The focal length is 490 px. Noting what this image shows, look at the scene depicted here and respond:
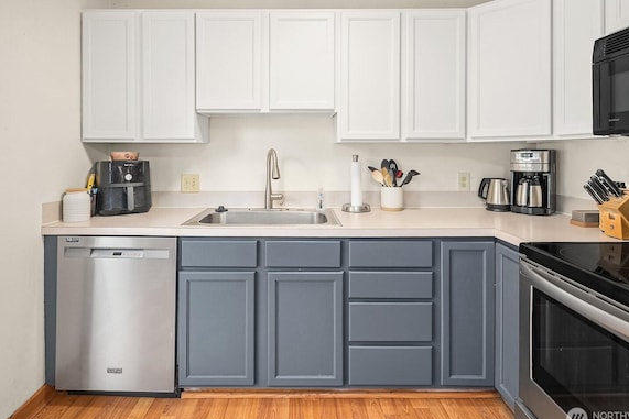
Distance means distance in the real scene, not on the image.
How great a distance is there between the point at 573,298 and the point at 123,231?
6.25 feet

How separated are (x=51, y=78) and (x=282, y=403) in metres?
1.97

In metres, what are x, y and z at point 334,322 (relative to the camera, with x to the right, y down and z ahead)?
(0.10, 0.55, 2.36)

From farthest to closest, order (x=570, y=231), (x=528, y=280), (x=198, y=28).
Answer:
(x=198, y=28) → (x=570, y=231) → (x=528, y=280)

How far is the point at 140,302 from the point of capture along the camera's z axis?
2341 millimetres

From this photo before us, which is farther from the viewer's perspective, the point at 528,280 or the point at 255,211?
the point at 255,211

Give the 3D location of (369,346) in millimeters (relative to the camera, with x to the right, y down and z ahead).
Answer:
(269, 671, 2381)

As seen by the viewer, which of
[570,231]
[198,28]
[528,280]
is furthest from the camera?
[198,28]

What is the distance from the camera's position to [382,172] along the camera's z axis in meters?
3.00

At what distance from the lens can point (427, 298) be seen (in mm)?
2367

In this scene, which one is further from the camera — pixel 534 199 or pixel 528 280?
pixel 534 199

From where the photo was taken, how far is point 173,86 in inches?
107

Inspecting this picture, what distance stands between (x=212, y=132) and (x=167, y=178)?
407 mm

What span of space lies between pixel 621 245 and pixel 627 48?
71cm

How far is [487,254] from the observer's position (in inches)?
91.7

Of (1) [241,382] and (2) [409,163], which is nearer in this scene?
(1) [241,382]

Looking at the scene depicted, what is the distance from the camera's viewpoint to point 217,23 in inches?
106

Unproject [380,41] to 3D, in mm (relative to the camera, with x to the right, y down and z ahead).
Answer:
(371, -947, 2702)

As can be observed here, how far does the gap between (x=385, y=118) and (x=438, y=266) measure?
0.90m

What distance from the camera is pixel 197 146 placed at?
121 inches

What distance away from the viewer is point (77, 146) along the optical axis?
2.70 metres

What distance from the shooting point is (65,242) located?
2.35m

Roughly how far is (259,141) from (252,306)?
3.77 feet
